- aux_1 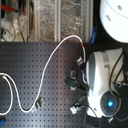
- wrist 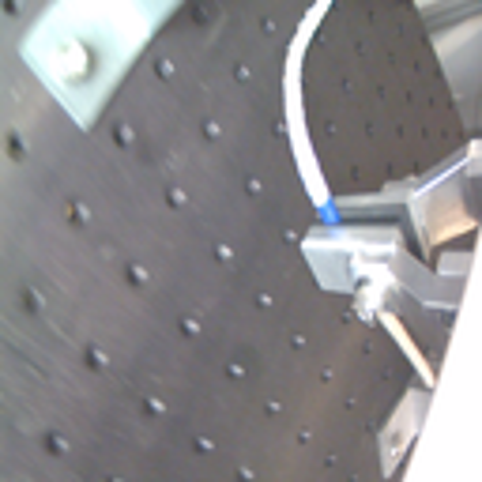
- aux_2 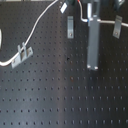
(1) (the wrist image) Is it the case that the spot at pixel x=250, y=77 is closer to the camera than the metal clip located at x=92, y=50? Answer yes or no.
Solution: No.
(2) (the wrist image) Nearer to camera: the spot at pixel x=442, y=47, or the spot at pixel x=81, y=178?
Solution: Of the two, the spot at pixel x=442, y=47 and the spot at pixel x=81, y=178, the one nearest the camera is the spot at pixel x=81, y=178.
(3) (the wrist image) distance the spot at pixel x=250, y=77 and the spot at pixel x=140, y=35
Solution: The Euclidean distance from the spot at pixel x=250, y=77 to the spot at pixel x=140, y=35 measures 2 in.
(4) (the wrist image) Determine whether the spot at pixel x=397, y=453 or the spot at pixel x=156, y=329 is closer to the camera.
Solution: Of the spot at pixel x=397, y=453 and the spot at pixel x=156, y=329, nearest the camera position is the spot at pixel x=156, y=329.
